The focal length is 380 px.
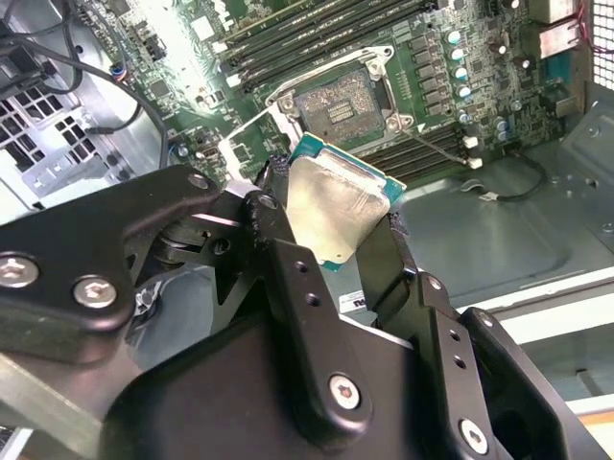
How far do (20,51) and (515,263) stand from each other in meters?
0.334

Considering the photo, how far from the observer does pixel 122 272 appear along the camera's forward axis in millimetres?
66

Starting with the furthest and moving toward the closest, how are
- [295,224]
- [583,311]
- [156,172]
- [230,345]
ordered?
[583,311] > [295,224] > [156,172] > [230,345]

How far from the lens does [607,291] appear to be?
204 mm

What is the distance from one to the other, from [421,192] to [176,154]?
0.216 m

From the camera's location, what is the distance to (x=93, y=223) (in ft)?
0.239

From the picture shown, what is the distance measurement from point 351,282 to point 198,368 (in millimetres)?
230

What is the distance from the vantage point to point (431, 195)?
13.03 inches

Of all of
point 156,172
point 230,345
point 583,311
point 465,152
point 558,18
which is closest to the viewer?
point 230,345

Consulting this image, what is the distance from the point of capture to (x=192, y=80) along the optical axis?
0.947 feet

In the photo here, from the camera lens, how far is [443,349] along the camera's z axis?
0.086 m

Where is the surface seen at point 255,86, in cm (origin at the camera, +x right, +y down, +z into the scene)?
(-3.7, -10.7, 28.7)

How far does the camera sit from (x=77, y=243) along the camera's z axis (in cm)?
6.7

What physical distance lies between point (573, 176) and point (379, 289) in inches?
8.16

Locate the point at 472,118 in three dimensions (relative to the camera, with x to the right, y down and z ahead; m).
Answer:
(0.133, -0.087, 0.300)

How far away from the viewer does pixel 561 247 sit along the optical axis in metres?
0.231

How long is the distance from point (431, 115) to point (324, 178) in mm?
199

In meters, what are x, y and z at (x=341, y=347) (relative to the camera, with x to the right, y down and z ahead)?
(0.007, 0.022, 0.071)

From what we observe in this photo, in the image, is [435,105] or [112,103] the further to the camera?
[112,103]

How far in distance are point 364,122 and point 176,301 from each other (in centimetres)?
23.6

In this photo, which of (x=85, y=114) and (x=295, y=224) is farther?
(x=85, y=114)

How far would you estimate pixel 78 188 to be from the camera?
0.251m

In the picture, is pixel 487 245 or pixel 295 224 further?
pixel 487 245
